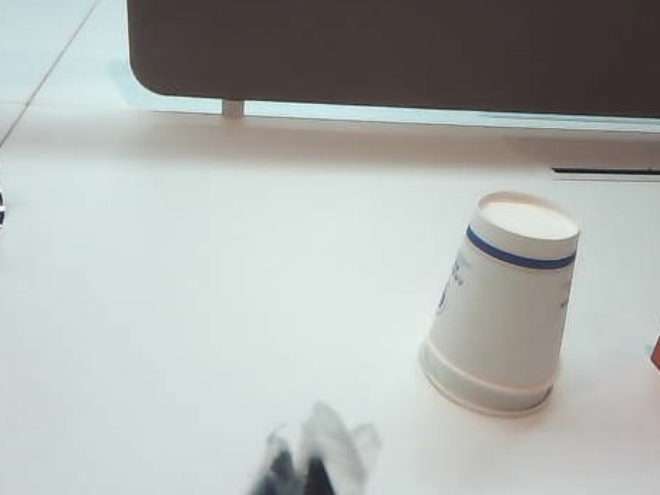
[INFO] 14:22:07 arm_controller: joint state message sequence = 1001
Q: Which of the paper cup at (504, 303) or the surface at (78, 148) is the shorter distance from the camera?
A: the paper cup at (504, 303)
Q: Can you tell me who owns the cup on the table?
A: I can't tell who owns it from what I see.
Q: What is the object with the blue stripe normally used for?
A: Holding drinks
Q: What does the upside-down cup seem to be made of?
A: It seems to be made of paper.
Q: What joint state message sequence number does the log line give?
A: 1001
